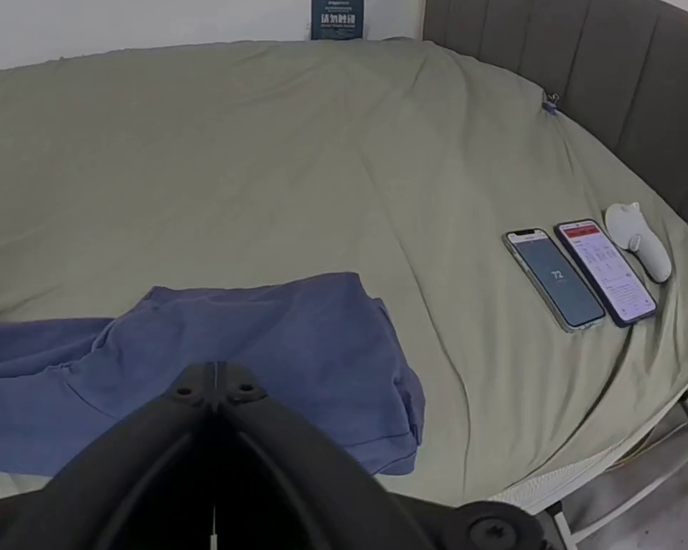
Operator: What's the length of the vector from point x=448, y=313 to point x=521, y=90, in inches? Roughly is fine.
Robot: 24 in
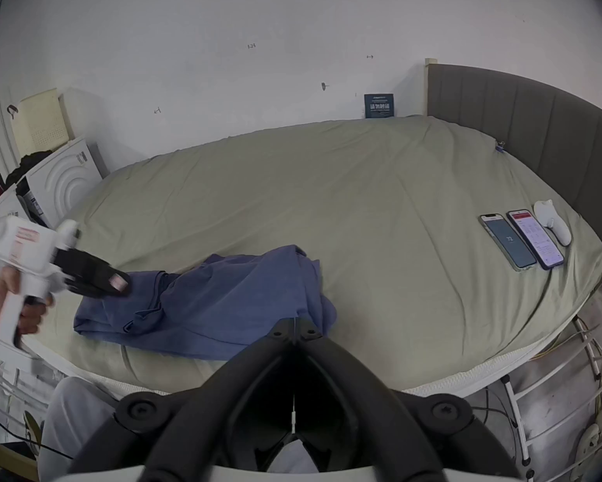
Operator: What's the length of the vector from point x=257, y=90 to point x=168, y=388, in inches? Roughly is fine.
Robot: 49 in
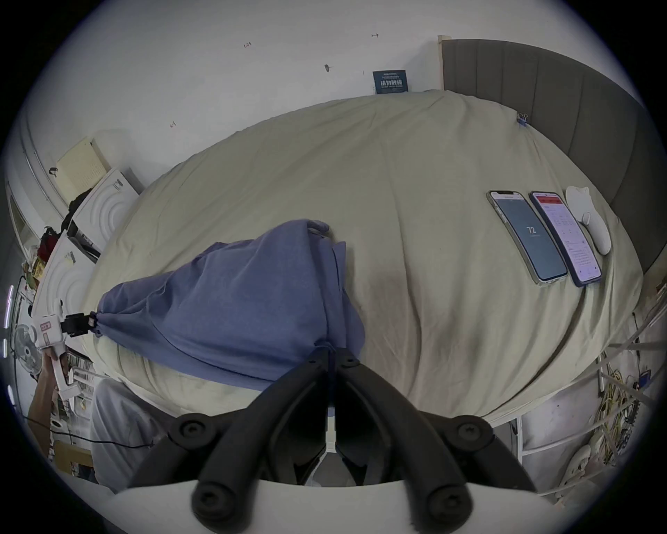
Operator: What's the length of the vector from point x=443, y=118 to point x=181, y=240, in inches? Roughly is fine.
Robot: 25 in
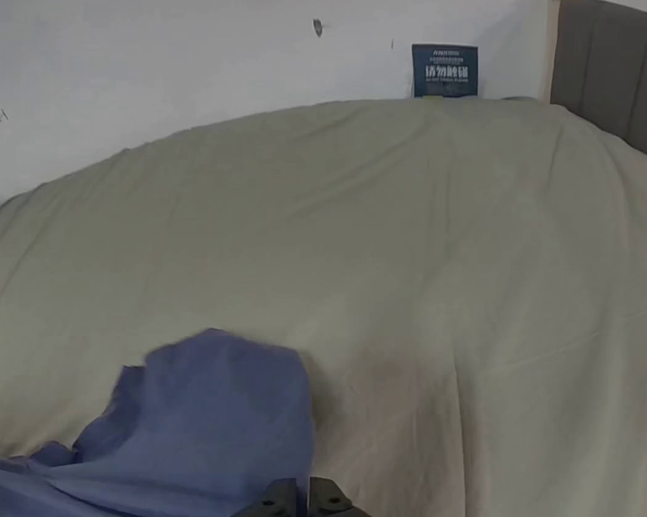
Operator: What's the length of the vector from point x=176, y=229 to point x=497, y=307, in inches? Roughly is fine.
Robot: 15 in
